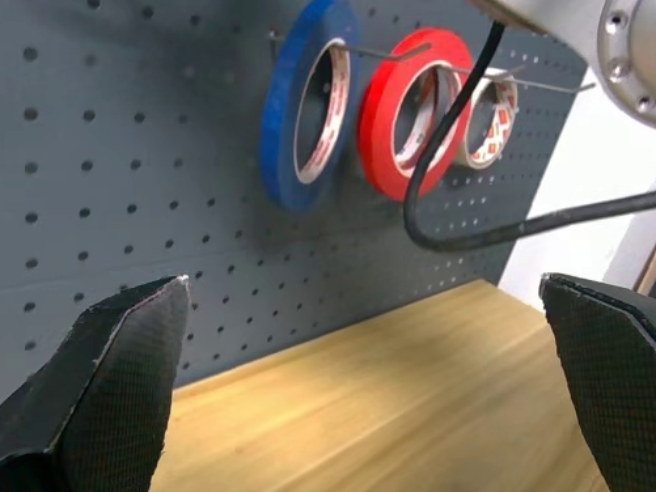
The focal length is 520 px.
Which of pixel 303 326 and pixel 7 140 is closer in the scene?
pixel 7 140

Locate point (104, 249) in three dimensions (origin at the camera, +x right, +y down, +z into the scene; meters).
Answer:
(-0.124, 0.002, 0.282)

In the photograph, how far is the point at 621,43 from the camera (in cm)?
14.7

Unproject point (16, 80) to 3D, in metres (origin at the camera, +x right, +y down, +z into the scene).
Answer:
(-0.134, -0.071, 0.217)

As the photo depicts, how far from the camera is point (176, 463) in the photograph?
0.973ft

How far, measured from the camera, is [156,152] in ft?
0.901

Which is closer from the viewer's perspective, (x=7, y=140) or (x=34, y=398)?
(x=34, y=398)

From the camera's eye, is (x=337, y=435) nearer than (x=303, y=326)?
Yes

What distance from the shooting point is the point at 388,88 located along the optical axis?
1.082 ft

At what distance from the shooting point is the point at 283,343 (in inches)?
17.02

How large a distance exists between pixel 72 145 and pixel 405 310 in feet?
1.126

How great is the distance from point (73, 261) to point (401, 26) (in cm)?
26.5

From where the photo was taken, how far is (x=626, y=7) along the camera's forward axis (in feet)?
0.468

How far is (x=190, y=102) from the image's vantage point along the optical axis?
0.897 ft

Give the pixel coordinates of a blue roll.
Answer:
(308,109)

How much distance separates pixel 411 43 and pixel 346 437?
267 millimetres

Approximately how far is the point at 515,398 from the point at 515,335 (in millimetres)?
104

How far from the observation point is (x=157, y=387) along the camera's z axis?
85 millimetres
